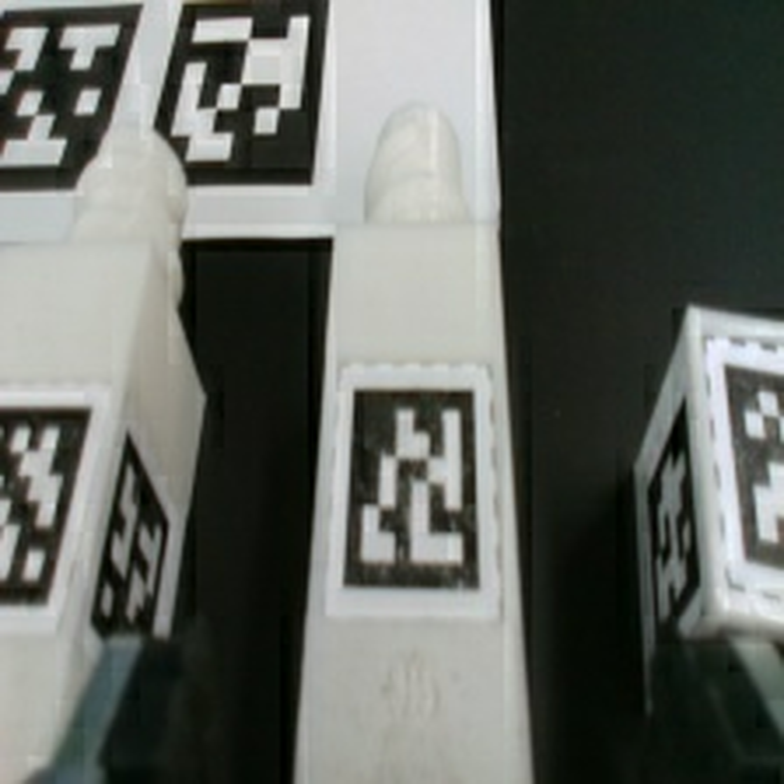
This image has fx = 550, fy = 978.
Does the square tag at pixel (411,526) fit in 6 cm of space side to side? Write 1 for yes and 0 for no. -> 1
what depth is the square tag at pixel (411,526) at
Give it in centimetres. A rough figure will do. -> 8 cm
